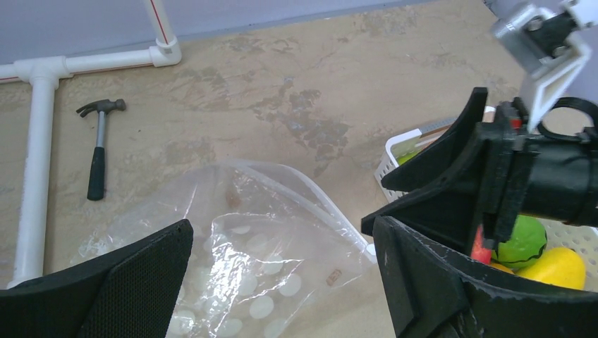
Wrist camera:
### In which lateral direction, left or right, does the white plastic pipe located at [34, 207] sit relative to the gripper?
Left, judging by the image.

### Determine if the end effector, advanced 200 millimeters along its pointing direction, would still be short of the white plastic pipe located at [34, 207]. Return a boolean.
false

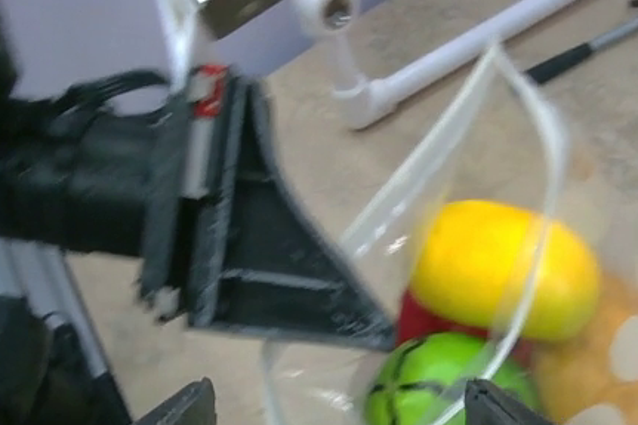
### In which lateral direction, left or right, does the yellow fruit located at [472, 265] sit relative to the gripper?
Right, judging by the image.

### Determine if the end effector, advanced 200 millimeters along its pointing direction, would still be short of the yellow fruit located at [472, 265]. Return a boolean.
false

